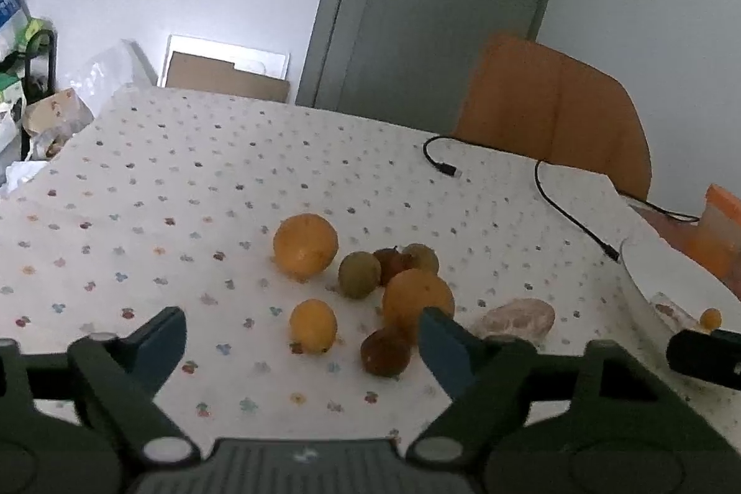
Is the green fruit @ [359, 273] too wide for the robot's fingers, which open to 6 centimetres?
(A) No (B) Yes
(A) No
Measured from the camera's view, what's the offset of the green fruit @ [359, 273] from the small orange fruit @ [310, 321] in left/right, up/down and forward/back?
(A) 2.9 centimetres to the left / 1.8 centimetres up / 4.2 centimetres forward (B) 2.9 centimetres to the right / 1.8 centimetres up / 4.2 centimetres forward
(B) 2.9 centimetres to the right / 1.8 centimetres up / 4.2 centimetres forward
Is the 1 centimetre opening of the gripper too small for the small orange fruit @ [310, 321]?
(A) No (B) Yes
(B) Yes
